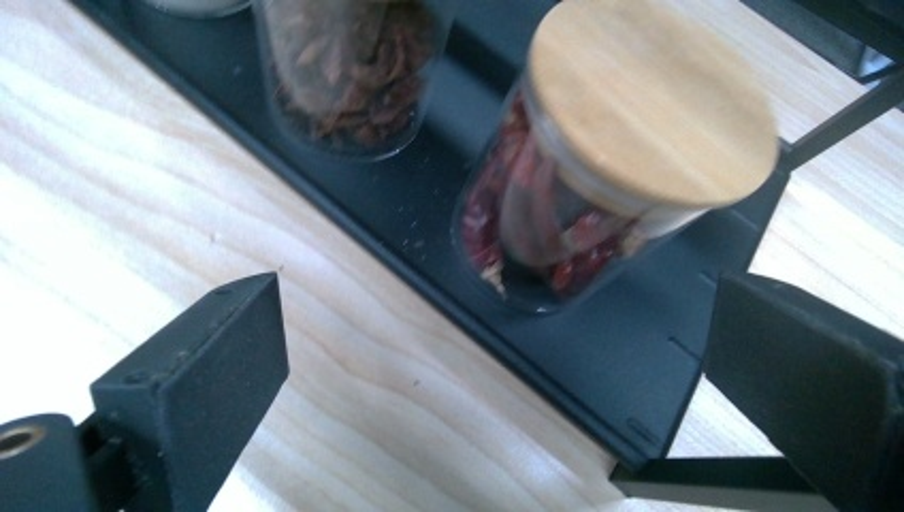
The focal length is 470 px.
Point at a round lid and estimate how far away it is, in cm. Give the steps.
Pixel: (649, 94)
Opposite edges: (540, 28), (763, 177)
Size in pixels = √((763 − 540)² + (177 − 28)²) = 268 px
Real size ≈ 6.5 cm
Distance from the camera = focal length × real size ÷ size in pixels = 470 × 6.5 ÷ 268 = 11.4 cm
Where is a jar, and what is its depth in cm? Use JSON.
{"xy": [636, 144], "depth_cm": 10.5}
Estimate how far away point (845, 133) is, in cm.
22.4
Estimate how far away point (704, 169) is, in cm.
10.7
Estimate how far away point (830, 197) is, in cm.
27.1
